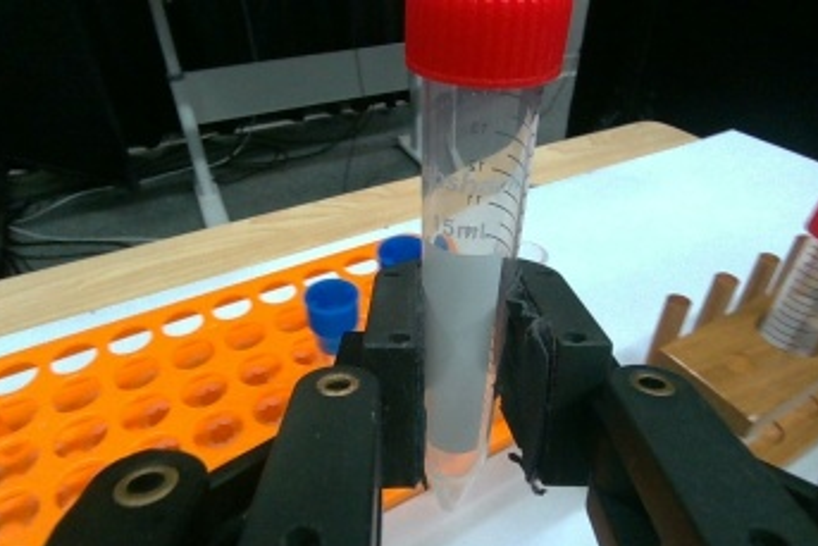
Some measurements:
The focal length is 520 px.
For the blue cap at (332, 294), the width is 0.014 m.
